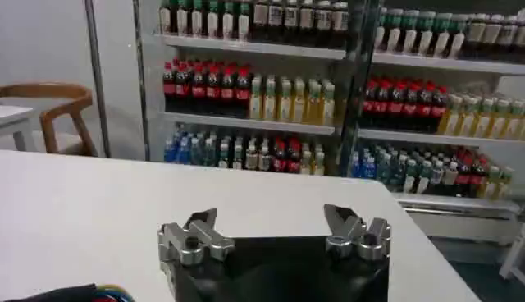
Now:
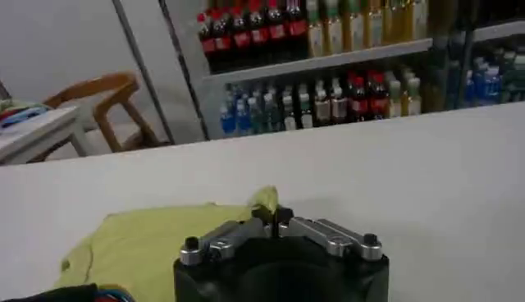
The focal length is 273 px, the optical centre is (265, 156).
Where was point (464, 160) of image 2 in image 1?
[297, 199]
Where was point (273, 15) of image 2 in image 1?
[226, 80]
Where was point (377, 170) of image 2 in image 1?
[252, 196]
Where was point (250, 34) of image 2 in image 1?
[205, 89]
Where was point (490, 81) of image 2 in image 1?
[368, 166]
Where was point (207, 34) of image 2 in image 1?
[171, 79]
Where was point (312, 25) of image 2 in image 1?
[253, 96]
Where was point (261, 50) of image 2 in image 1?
[211, 103]
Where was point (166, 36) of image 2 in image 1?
[131, 67]
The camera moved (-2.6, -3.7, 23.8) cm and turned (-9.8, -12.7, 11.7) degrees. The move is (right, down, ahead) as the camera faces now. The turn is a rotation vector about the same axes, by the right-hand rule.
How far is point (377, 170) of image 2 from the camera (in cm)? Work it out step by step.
Same point in image 1: (252, 196)
Lens distortion: small
Without the rotation = (252, 196) rotated by (9.8, 12.7, -11.7) degrees = (316, 145)
Parallax in x = 316 − 377 = -61 px
Pixels from centre = 316 − 265 = 51 px
Depth = (focal length × move right − pixels from centre × move ahead) ÷ parallax = (273 × (-2.6) − 51 × 23.8) ÷ (-61) = (-709.8 − 1213.8) ÷ (-61) = -1923.6 ÷ (-61) = 31.5 cm
